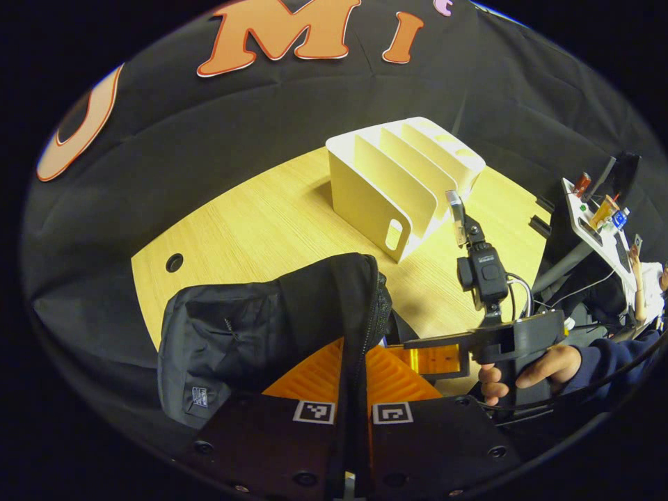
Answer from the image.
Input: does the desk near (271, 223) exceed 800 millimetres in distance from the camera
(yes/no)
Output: no
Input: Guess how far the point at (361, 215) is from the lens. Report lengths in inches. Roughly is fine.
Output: Roughly 17 inches.
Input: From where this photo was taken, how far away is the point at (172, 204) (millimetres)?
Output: Roughly 464 millimetres.
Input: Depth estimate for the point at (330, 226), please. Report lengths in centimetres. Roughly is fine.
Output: Estimated at 50 centimetres.
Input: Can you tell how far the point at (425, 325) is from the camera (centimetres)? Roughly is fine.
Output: Close to 36 centimetres.
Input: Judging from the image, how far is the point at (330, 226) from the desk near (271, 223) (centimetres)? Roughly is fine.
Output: roughly 14 centimetres
